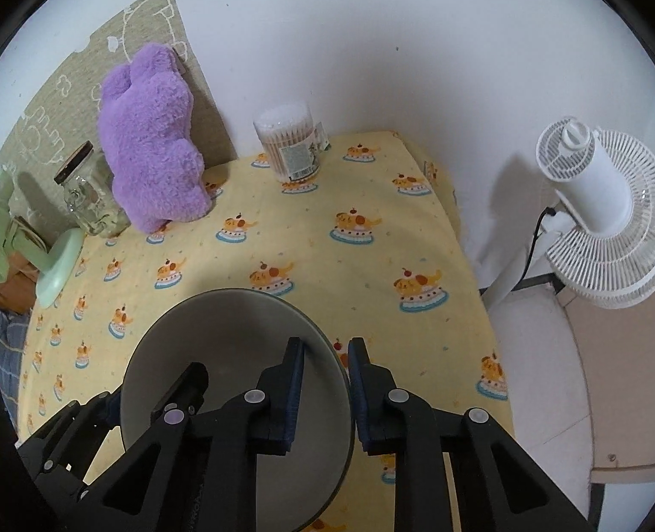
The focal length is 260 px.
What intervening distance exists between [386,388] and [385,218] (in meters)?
0.166

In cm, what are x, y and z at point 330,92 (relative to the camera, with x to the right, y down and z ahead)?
(0.5, -21.2, 27.1)

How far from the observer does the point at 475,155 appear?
0.355m

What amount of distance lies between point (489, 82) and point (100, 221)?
0.569 m

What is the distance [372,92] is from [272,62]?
0.127 metres

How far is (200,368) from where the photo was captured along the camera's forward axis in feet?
0.422

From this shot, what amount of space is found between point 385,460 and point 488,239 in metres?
0.574

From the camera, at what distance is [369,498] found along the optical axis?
11.2 cm

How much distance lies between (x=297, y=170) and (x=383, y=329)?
0.178m

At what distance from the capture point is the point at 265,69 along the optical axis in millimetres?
236

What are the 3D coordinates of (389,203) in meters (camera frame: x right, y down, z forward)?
(0.056, -0.057, 0.231)

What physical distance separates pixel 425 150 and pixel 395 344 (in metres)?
0.305

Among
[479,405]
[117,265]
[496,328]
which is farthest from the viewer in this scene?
[496,328]

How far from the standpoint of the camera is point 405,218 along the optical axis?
0.722ft

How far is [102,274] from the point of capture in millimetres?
256

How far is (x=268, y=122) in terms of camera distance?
0.221 m

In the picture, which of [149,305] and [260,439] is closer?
[260,439]

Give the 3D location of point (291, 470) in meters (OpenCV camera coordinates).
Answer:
(-0.016, 0.090, 0.090)

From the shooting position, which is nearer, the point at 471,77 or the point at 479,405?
the point at 479,405

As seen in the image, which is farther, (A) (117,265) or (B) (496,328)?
(B) (496,328)

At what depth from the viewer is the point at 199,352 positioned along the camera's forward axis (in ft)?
0.433

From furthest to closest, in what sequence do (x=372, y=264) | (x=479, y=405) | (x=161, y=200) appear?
(x=161, y=200) > (x=372, y=264) > (x=479, y=405)

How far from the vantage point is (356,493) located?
0.380 feet
